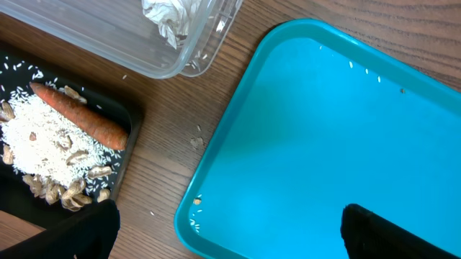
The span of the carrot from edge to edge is 2.1 cm.
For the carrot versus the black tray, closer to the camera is the carrot.
